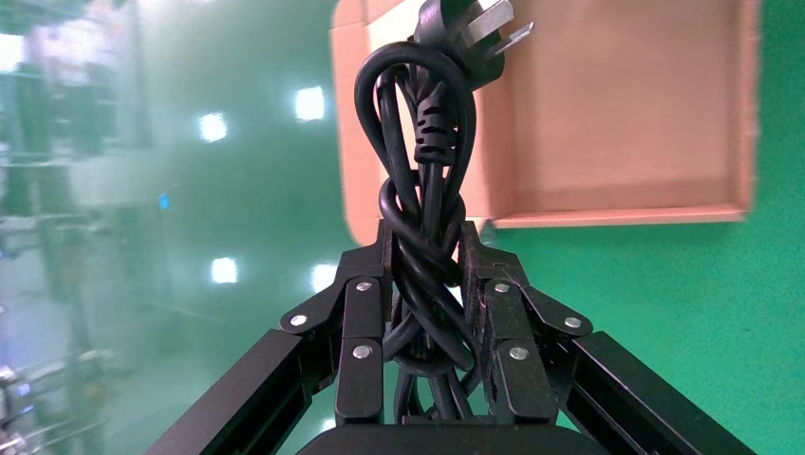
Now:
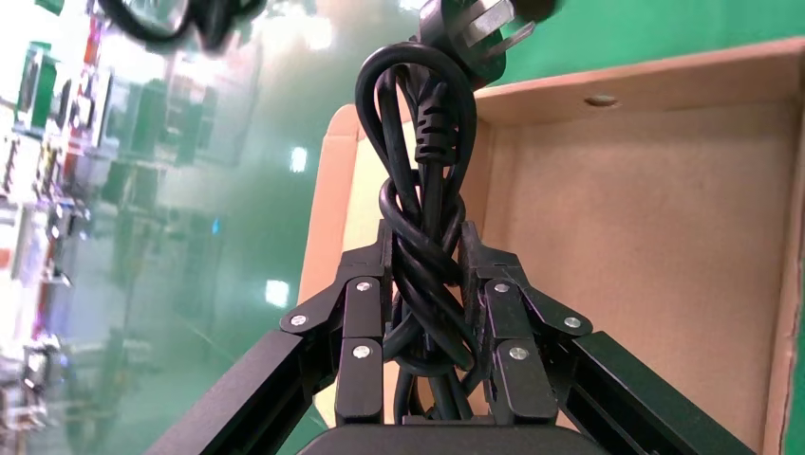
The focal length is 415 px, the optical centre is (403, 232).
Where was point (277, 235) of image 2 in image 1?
[294, 141]
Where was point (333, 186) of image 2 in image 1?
[348, 75]
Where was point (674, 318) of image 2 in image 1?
[660, 83]
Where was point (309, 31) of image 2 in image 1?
out of view
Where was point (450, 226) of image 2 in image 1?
on the gripper
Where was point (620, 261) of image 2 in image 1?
[615, 56]
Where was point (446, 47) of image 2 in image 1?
moved
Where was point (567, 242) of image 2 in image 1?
[572, 55]
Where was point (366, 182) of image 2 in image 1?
hidden
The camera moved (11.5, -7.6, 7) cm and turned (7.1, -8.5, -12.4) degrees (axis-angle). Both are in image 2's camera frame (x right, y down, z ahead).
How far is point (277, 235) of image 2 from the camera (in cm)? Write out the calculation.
Same point in image 1: (294, 141)
Lens distortion: small
Without the rotation = (294, 141) rotated by (-7.1, 8.5, 12.4) degrees = (374, 181)
Parallax in x = 374 - 277 = 97 px
Pixels from centre = 374 - 403 = -29 px
Depth = (focal length · move right - pixels from centre · move ahead) / parallax = (415 · 11.5 - (-29) · 7) / 97 = (4772.5 - (-203)) / 97 = 4975.5 / 97 = 51.3 cm
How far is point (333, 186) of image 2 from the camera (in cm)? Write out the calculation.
Same point in image 1: (348, 75)
Lens distortion: small
Without the rotation = (348, 75) rotated by (-7.1, 8.5, 12.4) degrees = (438, 130)
Parallax in x = 438 - 333 = 105 px
Pixels from centre = 438 - 403 = 35 px
Depth = (focal length · move right - pixels from centre · move ahead) / parallax = (415 · 11.5 - 35 · 7) / 105 = (4772.5 - 245) / 105 = 4527.5 / 105 = 43.1 cm
